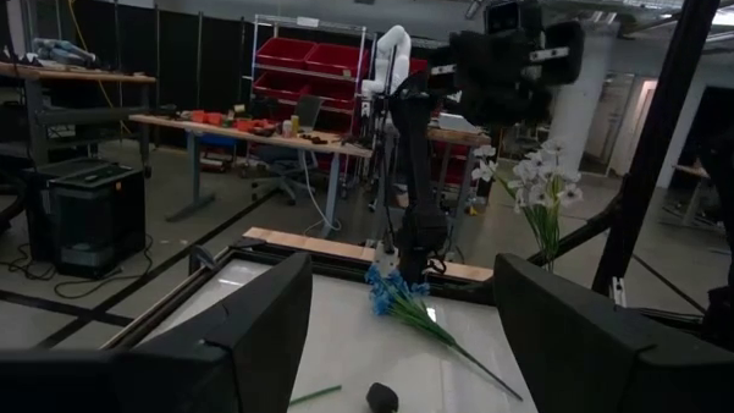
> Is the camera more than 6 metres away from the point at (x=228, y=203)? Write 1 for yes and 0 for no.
0
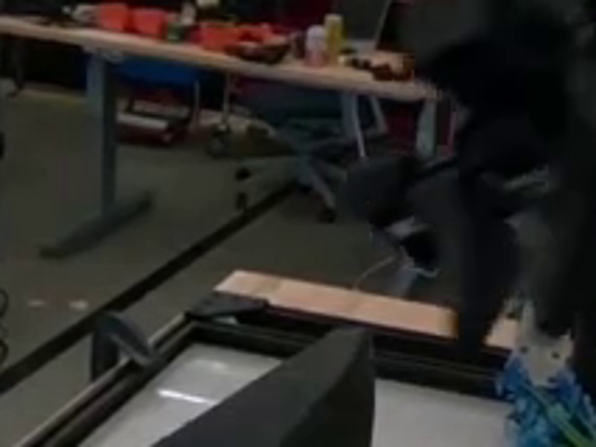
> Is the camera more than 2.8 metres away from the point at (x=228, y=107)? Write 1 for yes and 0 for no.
1
